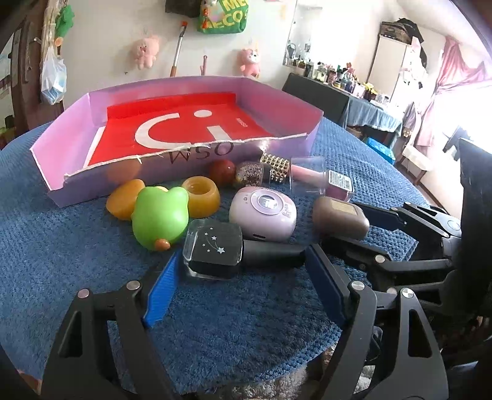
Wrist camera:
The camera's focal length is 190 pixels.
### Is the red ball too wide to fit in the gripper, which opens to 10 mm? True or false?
True

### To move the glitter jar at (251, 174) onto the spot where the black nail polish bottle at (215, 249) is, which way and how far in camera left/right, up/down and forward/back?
Left 23 mm, then down 50 mm, then back 59 mm

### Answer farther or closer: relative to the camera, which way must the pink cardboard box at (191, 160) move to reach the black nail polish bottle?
Closer

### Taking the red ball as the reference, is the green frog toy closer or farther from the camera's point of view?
Closer

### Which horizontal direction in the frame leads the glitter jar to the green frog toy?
Left

